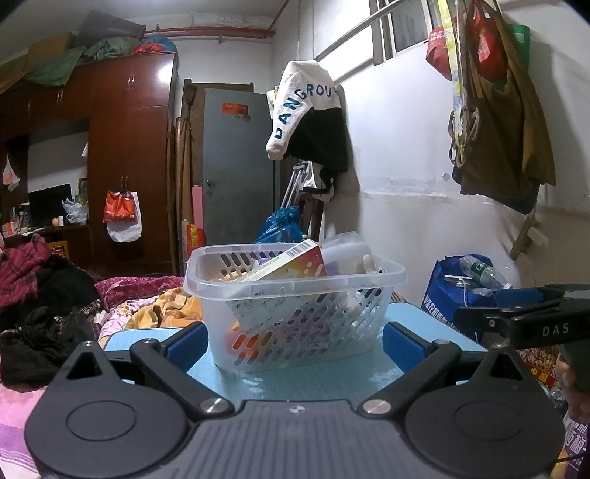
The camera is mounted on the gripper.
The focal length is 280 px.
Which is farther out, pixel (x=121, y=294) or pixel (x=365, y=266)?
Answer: pixel (x=121, y=294)
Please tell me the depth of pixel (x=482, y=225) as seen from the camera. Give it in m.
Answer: around 0.744 metres
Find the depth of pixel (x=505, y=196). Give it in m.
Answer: around 0.516 metres
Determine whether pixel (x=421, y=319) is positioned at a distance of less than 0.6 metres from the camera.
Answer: yes
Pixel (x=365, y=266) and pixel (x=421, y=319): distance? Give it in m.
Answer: around 0.200 metres
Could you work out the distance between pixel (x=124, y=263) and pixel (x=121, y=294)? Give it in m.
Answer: around 1.311 metres
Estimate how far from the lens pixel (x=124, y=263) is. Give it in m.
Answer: around 2.147 metres
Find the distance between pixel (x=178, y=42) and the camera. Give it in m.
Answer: around 2.364 metres
